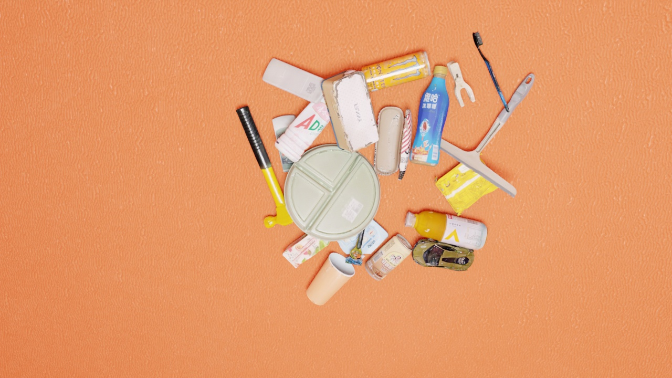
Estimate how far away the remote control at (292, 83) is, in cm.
107.8
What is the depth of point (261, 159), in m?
1.14
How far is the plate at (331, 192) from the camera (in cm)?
112.1
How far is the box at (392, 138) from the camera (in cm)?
109.6
